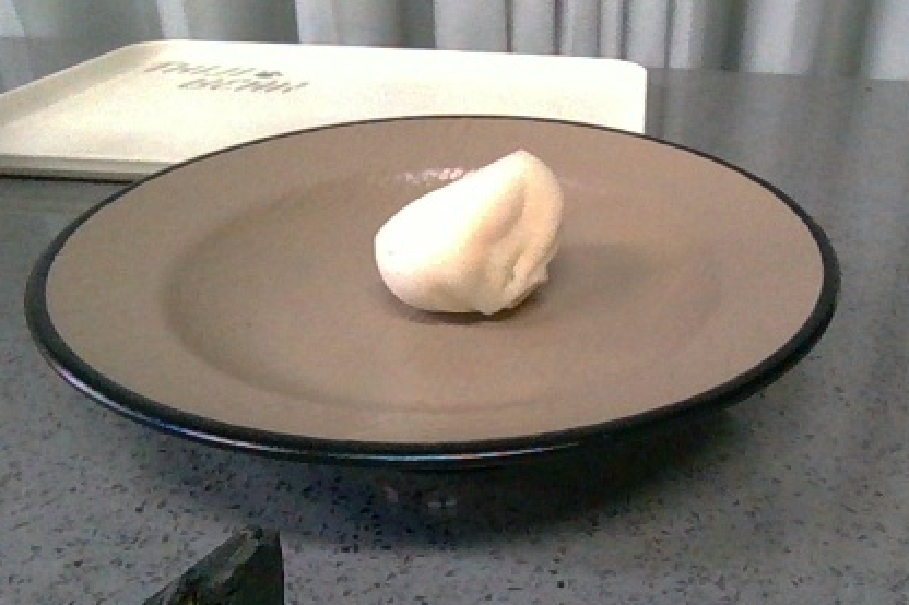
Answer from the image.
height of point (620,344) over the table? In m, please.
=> about 0.017 meters
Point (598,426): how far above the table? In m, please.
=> about 0.049 meters
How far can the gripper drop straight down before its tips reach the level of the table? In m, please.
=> about 0.076 meters
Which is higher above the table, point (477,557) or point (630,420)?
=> point (630,420)
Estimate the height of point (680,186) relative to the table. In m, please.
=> about 0.045 meters
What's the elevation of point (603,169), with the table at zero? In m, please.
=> about 0.043 meters
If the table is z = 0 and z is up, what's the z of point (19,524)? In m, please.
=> about 0.000 meters
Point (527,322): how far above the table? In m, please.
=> about 0.016 meters
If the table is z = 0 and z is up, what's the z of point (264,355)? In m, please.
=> about 0.019 meters
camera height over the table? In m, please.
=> about 0.146 meters
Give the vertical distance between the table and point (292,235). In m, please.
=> about 0.031 meters
